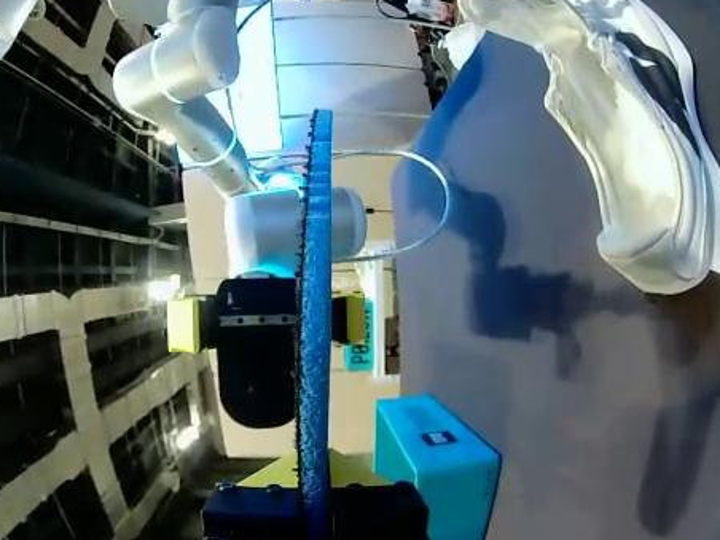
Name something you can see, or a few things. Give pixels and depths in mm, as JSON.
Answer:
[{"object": "insole", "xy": [313, 332], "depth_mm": 82}]

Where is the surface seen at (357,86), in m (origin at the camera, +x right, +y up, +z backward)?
(0.022, 1.359, -2.229)

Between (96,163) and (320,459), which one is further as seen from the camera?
(96,163)

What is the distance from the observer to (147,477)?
430.9cm

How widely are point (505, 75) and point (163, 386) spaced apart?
6.727m

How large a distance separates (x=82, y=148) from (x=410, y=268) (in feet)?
18.123

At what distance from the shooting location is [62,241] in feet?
11.278

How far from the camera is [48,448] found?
8.083ft

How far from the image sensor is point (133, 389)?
4524 millimetres

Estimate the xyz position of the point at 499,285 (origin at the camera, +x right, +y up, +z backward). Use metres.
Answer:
(0.212, -0.018, -0.480)

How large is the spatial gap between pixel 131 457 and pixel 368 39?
21.648ft

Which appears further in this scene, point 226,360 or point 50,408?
point 50,408

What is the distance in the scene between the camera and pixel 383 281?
1.865 m

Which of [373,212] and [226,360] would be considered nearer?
[226,360]

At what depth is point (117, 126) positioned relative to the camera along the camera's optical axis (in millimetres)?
4478

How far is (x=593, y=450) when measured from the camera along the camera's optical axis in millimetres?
246

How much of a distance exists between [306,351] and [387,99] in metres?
2.554

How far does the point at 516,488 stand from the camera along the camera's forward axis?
0.366 meters
